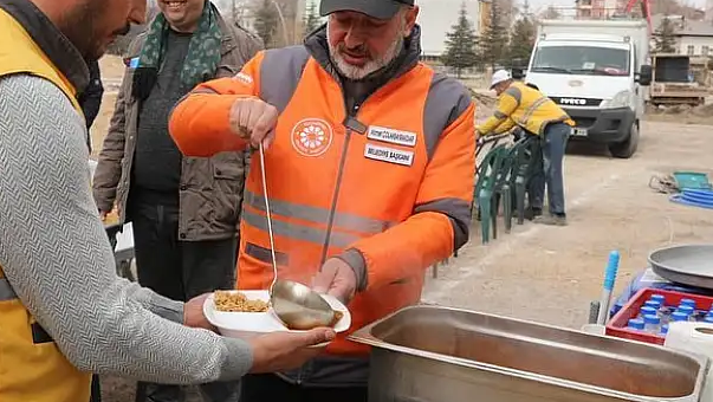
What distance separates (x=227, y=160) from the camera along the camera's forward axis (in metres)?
3.99

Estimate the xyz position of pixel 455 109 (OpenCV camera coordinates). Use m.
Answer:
(0.26, -0.24, 2.37)

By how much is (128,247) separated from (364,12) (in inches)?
104

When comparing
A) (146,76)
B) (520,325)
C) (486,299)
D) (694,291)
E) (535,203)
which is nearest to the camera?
(520,325)

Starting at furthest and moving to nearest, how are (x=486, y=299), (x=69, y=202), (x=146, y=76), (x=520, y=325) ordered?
(x=486, y=299) > (x=146, y=76) > (x=520, y=325) > (x=69, y=202)

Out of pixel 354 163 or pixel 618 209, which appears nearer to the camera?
pixel 354 163

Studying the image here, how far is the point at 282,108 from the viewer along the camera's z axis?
2.41 m

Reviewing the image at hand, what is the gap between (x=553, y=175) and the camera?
10457 mm

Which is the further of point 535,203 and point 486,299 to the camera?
point 535,203

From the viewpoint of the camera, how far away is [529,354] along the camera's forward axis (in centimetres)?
203

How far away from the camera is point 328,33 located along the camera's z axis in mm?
2428

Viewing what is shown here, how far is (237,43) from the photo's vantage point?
4155 millimetres

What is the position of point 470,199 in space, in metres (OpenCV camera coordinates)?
(0.29, -0.01, 2.37)

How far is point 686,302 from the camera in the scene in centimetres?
268

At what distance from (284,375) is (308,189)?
1.61ft

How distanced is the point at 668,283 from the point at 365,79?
1.28 metres

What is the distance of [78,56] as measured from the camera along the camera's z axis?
4.69 feet

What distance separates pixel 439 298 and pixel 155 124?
12.2 ft

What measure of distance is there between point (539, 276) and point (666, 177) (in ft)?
22.0

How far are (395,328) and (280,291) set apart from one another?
0.89 ft

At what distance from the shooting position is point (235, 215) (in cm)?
398

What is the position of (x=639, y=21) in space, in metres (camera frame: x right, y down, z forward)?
(6.03, -3.86, 19.77)

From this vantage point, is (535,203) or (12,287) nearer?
(12,287)
